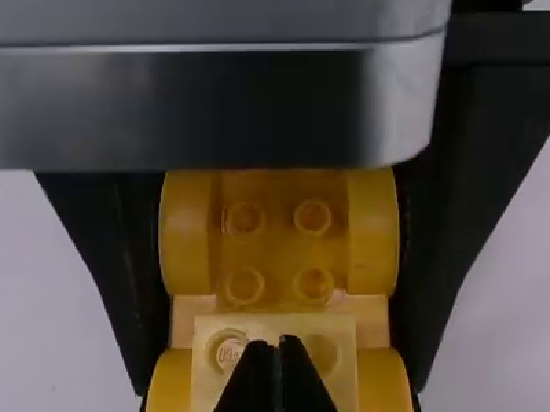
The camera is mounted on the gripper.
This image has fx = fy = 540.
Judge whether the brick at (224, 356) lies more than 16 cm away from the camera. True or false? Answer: false
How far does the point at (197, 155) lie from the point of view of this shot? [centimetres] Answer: 5.6
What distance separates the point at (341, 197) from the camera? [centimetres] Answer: 11.3
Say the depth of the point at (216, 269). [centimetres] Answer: 11.5
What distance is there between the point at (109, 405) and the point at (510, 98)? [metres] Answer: 0.120
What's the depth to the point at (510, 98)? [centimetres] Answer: 9.0
